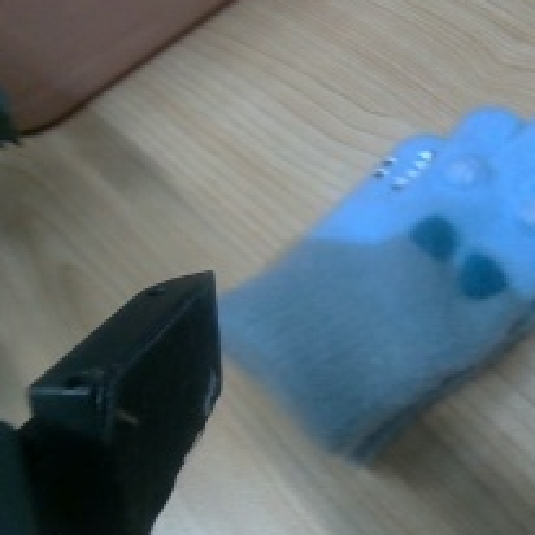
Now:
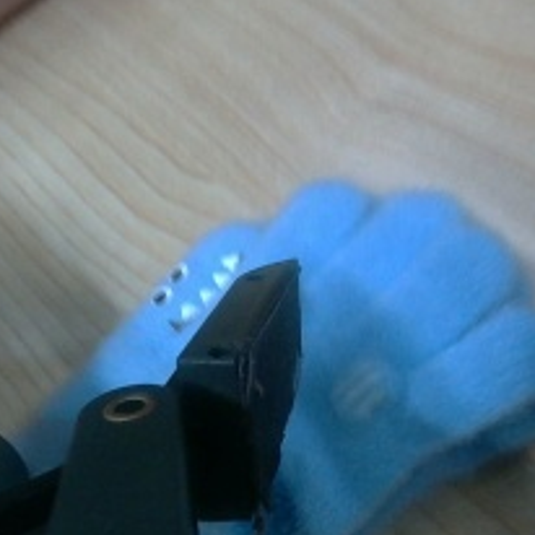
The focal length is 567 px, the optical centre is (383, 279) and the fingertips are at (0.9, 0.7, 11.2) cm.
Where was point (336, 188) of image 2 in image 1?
[498, 112]
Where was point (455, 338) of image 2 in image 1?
out of view
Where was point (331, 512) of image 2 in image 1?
[526, 273]
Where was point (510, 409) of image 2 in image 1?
out of view
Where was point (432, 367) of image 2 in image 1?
out of view
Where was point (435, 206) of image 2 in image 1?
out of view
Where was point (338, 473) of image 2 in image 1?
[530, 251]
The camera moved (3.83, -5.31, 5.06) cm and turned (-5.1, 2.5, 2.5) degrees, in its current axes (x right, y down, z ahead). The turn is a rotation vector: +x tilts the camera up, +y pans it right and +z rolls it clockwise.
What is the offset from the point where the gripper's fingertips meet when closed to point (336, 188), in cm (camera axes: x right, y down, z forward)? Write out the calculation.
Match in image 1: (498, 112)
Lens distortion: small
Without the rotation = (498, 112) rotated by (5.1, -2.5, -2.5) degrees = (467, 53)
Parallax in y = 53 - 188 = -135 px
Pixels from centre = 53 - 279 = -226 px
Depth = (focal length · move down - pixels from centre · move ahead) / parallax = (567 · (-5.31) - (-226) · 5.06) / (-135) = (-3010.77 - (-1143.56)) / (-135) = -1867.21 / (-135) = 13.8 cm
Right of the camera = (x - centre x) · depth / focal length = (336 - 383) · 13.8 / 567 = -1.1 cm
Down from the camera = (y - centre y) · depth / focal length = (188 - 279) · 13.8 / 567 = -2.2 cm
Offset = (right, down, depth) - fingertips = (-1.1, -2.2, 13.8) - (0.9, 0.7, 11.2) = (-2.0, -2.9, 2.6) cm
Would the fingertips close on that exact spot? no
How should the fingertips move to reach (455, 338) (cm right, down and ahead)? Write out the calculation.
Match in image 1: out of view, so can't triangulate
Depth by eye ≈ 11.2 cm
Right of the camera = (x - centre x) · depth / focal length = (455 - 383) · 11.2 / 567 = 1.4 cm
Down from the camera = (y - centre y) · depth / focal length = (338 - 279) · 11.2 / 567 = 1.2 cm
Offset = (right, down, depth) - fingertips = (1.4, 1.2, 11.2) - (0.9, 0.7, 11.2) = (0.5, 0.5, 0.0) cm
Would the fingertips close on that exact spot? yes
